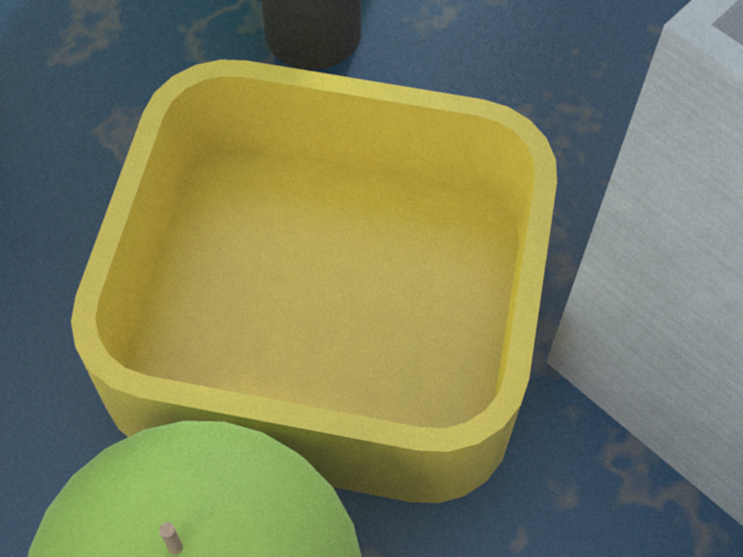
Input: Camera distance of the spot at pixel column 687, row 241? Measure in centimetres.
Output: Around 20.0 centimeters
Input: distance camera the spot at pixel column 329, row 381
Measure in centimetres.
Output: Around 26.8 centimeters
Input: Quick one: depth of the tray at pixel column 324, row 273? Measure in centimetres.
Output: Around 28.2 centimeters
Input: So which is further, the spot at pixel column 61, row 523 or the spot at pixel column 349, row 447?
Output: The spot at pixel column 349, row 447
Input: How far is the spot at pixel column 506, row 174 from me, looking through this camera? Measure in centimetres.
Output: Around 28.1 centimeters
Input: Work out how far the spot at pixel column 583, row 239 is from the camera's viewpoint. Measure in centimetres.
Output: Around 29.1 centimeters
Input: How far away does the spot at pixel column 294, row 223 sit from the point where this was shot? Measure in centimetres.
Output: Around 28.9 centimeters
